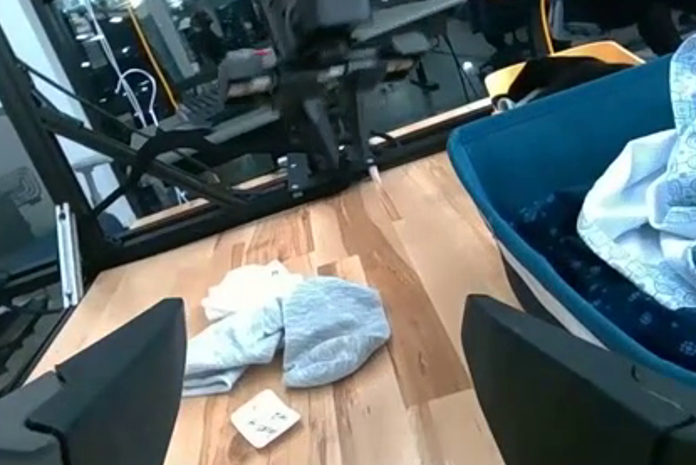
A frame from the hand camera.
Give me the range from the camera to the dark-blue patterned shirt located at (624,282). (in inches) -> 8.9 inches.
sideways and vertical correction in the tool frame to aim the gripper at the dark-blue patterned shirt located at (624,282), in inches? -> 5.2 inches right; 1.8 inches down.
